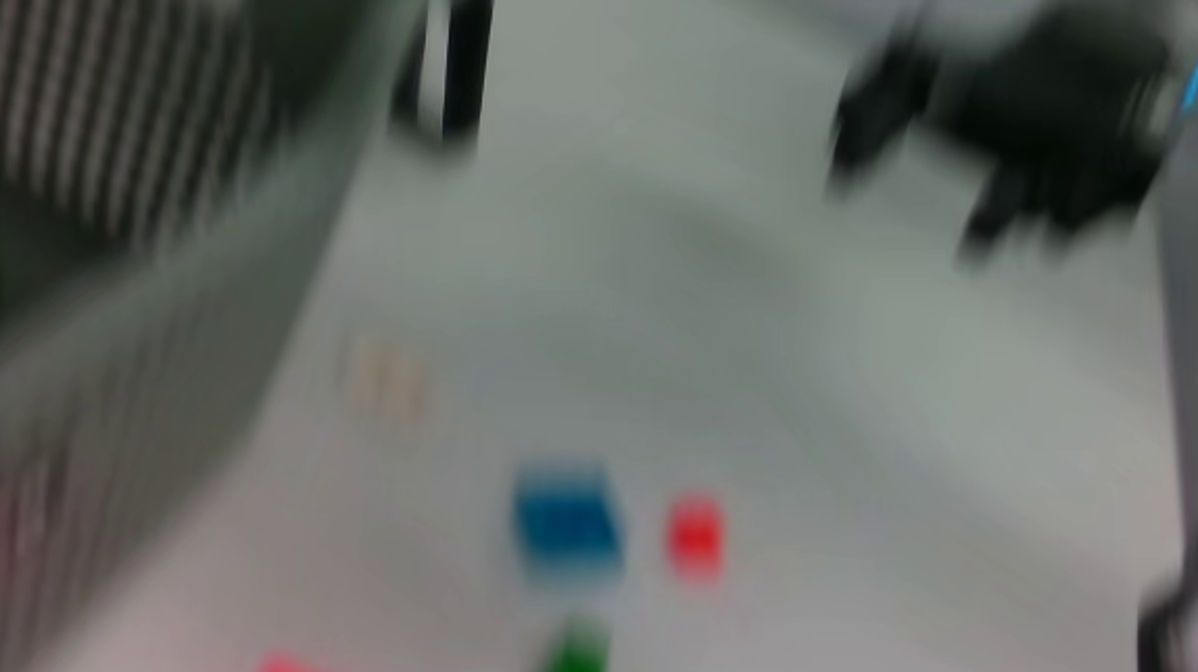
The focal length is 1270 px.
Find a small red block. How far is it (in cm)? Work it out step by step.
Location: (696, 537)
Endpoints: (668, 536), (723, 536)
Size in the image = 723 − 668 = 55 px
True size ≈ 2.0 cm
Distance = focal length × true size ÷ size in the image = 1270 × 2.0 ÷ 55 = 46.2 cm
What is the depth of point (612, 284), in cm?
52.5
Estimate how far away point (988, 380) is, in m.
0.58
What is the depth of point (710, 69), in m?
0.72
